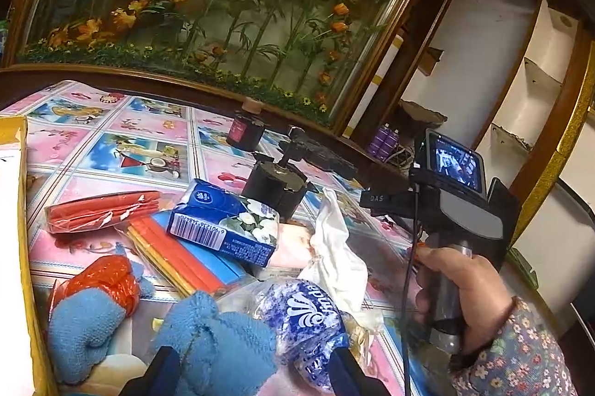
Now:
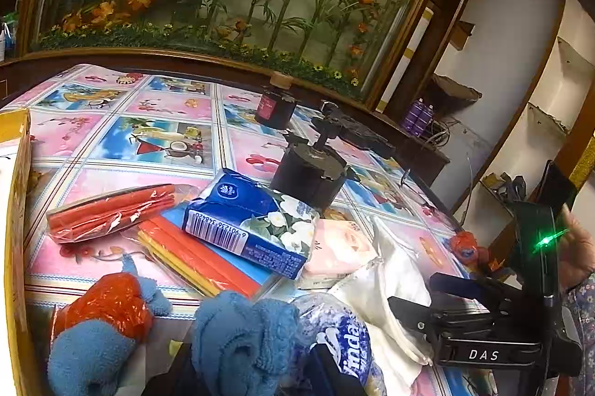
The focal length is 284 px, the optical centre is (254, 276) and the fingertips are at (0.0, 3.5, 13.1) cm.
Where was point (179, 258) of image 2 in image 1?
[162, 255]
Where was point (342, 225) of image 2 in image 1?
[300, 230]
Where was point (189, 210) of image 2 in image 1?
[174, 213]
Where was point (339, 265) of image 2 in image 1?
[293, 261]
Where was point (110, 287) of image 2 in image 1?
[107, 264]
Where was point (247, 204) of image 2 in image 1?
[221, 207]
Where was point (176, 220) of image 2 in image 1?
[161, 221]
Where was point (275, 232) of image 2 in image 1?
[247, 228]
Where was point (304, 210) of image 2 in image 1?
[267, 210]
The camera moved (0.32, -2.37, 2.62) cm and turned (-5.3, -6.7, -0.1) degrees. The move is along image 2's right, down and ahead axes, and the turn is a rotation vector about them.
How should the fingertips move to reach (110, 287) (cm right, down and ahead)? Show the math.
In image 1: (107, 264)
Lens distortion: noticeable, but triangulation still works here
Corrected for the turn = (107, 264) rotated by (5.3, 6.7, 0.1) degrees = (146, 239)
Disparity in y = 239 - 287 = -48 px
Pixels from centre = 239 - 276 = -37 px
Depth = (focal length × move down - pixels from centre × move ahead) / disparity = (284 × (-2.37) - (-37) × 2.62) / (-48) = (-673.08 - (-96.94)) / (-48) = -576.14 / (-48) = 12.0 cm
Right of the camera ≈ -6.7 cm
Down from the camera ≈ 0.5 cm
From the fingertips = (right, down, depth) - fingertips = (-6.7, 0.5, 12.0) - (0.0, 3.5, 13.1) = (-6.7, -3.0, -1.1) cm
Between the fingers? no
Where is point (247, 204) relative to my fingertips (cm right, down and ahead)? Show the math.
In image 1: (221, 207)
Lens distortion: small
Corrected for the turn = (221, 207) rotated by (5.3, 6.7, 0.1) degrees = (254, 179)
Disparity in y = 179 - 204 = -25 px
Pixels from centre = 179 - 276 = -97 px
Depth = (focal length × move down - pixels from centre × move ahead) / disparity = (284 × (-2.37) - (-97) × 2.62) / (-25) = (-673.08 - (-254.14)) / (-25) = -418.94 / (-25) = 16.8 cm
Right of the camera = (x - centre x) × depth / focal length = (247 - 254) × 16.8 / 284 = -0.4 cm
Down from the camera = (y - centre y) × depth / focal length = (204 - 276) × 16.8 / 284 = -4.3 cm
From the fingertips = (right, down, depth) - fingertips = (-0.4, -4.3, 16.8) - (0.0, 3.5, 13.1) = (-0.4, -7.8, 3.7) cm
Between the fingers? no
